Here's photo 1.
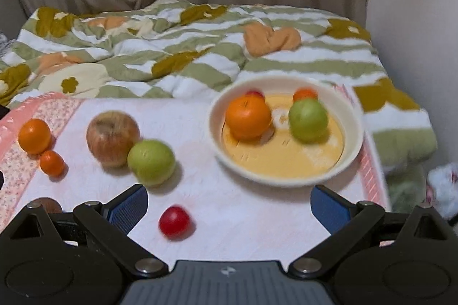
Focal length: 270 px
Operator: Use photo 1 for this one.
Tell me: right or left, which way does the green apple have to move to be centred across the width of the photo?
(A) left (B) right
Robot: A
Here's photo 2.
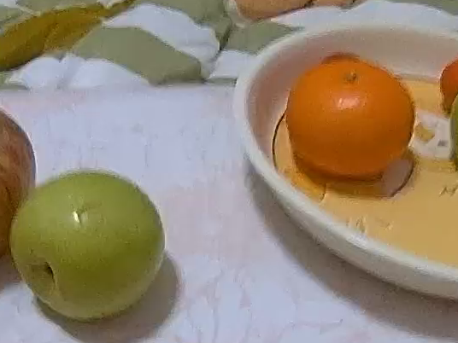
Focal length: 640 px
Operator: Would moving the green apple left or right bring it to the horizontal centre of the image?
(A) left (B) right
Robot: B
